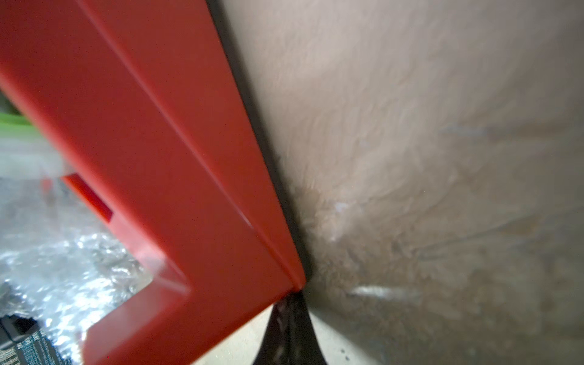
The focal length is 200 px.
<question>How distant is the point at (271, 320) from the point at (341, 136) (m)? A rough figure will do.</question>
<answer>0.06 meters.</answer>
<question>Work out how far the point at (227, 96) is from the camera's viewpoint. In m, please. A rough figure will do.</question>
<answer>0.07 meters.</answer>
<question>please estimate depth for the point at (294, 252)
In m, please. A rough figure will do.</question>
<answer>0.08 meters.</answer>
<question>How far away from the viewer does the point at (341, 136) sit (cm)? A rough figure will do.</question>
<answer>6 centimeters.</answer>
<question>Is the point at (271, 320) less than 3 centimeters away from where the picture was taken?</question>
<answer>No.</answer>
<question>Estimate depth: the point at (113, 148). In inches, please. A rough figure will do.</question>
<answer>2 inches.</answer>
